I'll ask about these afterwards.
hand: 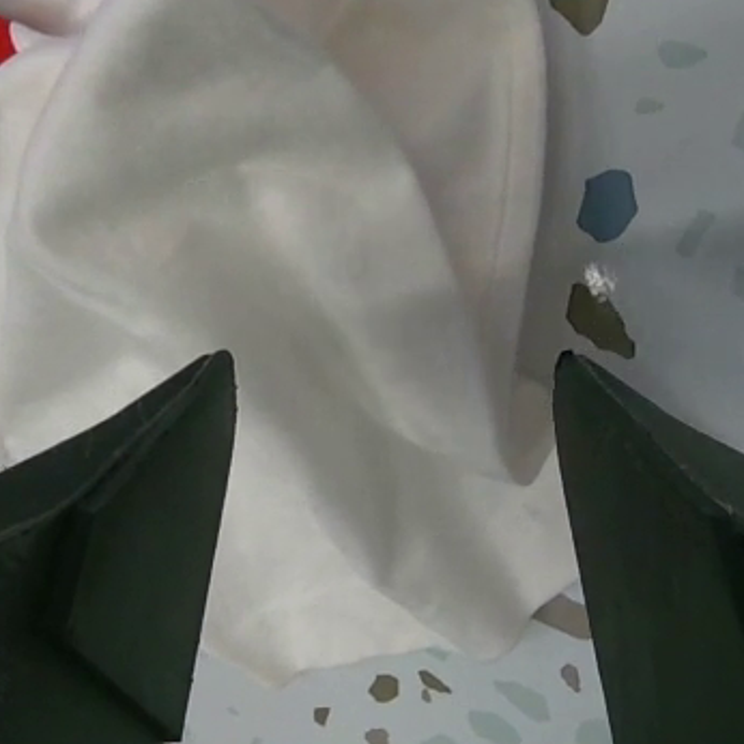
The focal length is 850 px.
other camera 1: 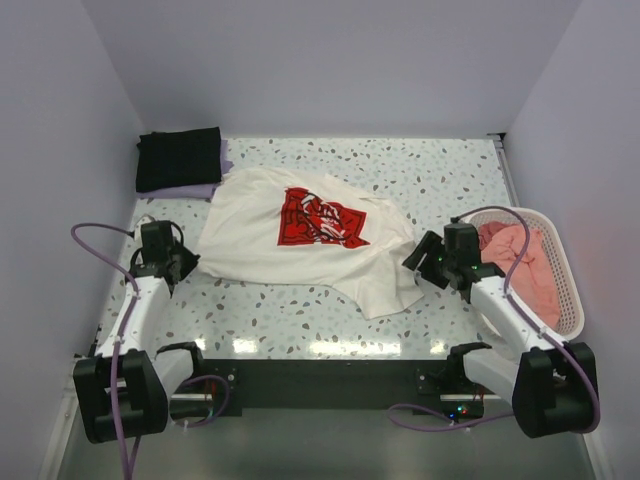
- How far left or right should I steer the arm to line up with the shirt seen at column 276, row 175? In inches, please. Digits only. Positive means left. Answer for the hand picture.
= 0.9
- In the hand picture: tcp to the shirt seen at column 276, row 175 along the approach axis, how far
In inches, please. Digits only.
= 1.6
